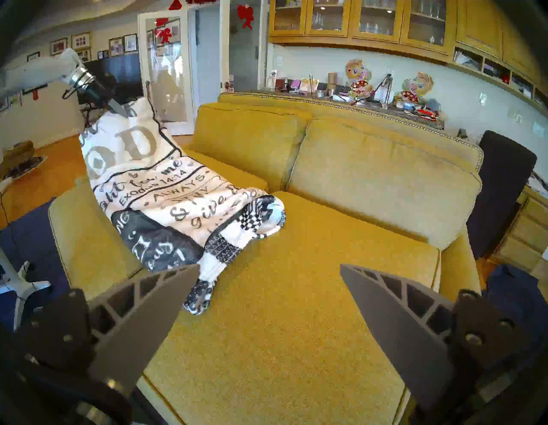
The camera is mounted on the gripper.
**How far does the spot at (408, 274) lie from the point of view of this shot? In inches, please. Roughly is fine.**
17 in

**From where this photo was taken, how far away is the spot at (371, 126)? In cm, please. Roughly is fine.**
74 cm

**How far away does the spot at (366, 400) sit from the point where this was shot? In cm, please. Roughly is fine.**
25 cm

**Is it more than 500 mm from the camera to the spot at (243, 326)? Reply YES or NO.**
NO

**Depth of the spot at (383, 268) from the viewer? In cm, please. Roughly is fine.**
45 cm

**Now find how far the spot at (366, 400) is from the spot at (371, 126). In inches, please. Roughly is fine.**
32 in

